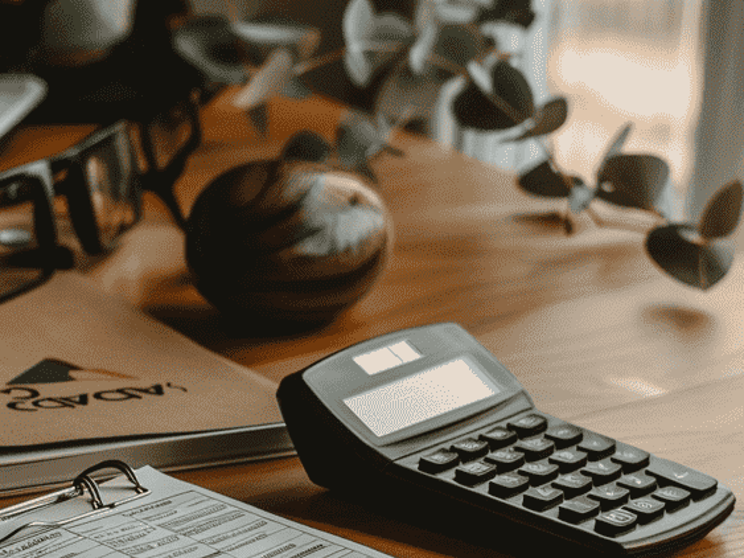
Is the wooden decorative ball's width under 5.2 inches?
yes
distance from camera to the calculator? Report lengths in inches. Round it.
approximately 19 inches
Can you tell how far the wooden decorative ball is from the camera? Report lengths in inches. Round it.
approximately 22 inches
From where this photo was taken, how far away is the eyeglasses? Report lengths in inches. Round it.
approximately 25 inches
